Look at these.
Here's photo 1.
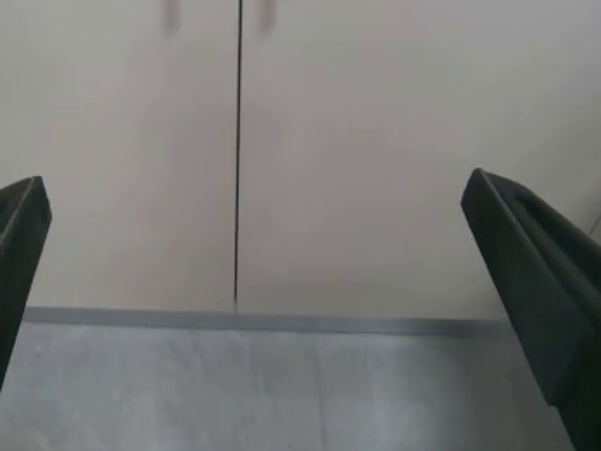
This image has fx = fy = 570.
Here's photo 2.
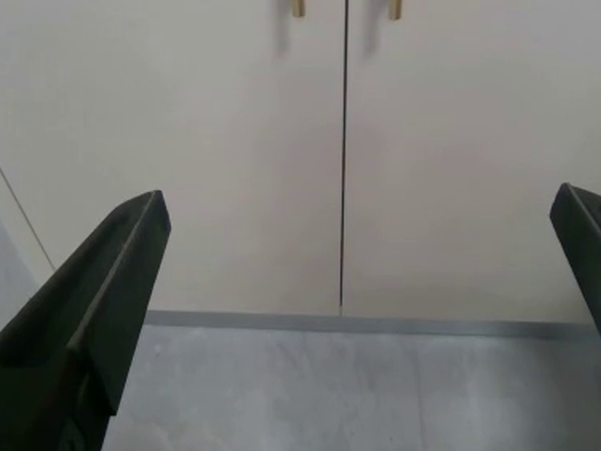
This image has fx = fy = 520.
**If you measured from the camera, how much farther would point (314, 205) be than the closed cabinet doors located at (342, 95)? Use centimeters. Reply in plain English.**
Just about 10.2 centimetres.

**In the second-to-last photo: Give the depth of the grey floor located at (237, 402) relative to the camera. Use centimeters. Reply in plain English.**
Approximately 78.8 centimetres.

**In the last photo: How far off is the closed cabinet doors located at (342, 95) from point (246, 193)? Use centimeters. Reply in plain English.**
Just about 17.0 centimetres.

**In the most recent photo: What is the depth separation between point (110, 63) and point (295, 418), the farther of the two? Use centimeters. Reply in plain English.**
Something like 24.5 centimetres.

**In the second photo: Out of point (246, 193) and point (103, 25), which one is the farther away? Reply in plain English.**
I think point (246, 193).

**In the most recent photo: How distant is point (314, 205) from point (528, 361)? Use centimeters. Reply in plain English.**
Straight line: 46.2 centimetres.

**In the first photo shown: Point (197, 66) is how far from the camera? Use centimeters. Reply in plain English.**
It's about 51.2 centimetres away.

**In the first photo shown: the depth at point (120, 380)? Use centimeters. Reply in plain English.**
Estimated at 78.4 centimetres.

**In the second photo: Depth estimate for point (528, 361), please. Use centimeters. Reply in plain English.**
It's about 81.3 centimetres away.

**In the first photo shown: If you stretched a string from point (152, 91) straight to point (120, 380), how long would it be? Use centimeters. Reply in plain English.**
It's about 45.5 centimetres.

